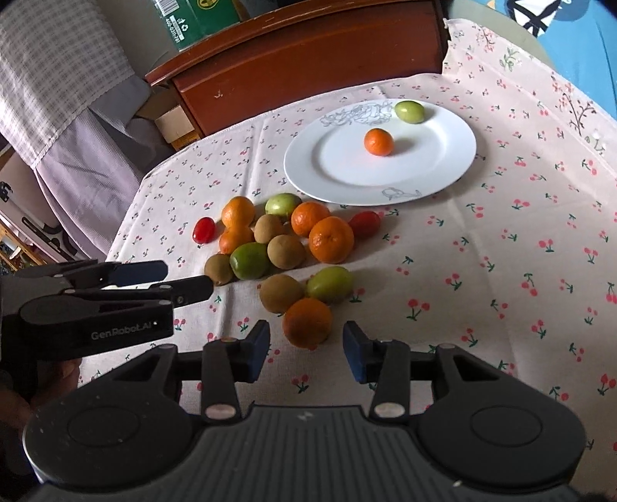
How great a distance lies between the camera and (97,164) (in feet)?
1.664

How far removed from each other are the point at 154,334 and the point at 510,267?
226 mm

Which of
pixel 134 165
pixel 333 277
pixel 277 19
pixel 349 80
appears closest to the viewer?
pixel 333 277

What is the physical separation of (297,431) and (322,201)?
230mm

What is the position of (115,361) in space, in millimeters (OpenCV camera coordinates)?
(-189, 102, 229)

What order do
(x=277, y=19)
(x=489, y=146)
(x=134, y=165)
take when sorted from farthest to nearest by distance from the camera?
1. (x=134, y=165)
2. (x=277, y=19)
3. (x=489, y=146)

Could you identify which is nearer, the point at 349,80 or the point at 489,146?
the point at 489,146

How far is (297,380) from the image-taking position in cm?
17.1

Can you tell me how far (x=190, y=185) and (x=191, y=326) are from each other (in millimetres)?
237

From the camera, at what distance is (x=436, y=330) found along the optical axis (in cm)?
15.9

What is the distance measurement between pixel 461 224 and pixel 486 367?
0.160m

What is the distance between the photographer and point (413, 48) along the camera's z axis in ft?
1.095

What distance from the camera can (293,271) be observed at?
0.223 metres

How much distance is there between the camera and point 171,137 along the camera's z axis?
0.574 metres

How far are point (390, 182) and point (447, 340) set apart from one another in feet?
0.492

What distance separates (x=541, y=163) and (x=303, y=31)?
1.166ft

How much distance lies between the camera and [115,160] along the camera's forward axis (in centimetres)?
51.6

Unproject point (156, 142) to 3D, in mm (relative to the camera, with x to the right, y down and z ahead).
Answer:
(-350, -277, 575)

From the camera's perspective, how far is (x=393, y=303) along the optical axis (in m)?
0.181

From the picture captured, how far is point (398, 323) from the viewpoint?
17.2 centimetres

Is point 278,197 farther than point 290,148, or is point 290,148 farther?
point 290,148

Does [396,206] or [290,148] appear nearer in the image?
[396,206]

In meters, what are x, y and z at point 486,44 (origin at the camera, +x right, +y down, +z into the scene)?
(0.226, -0.265, 0.224)
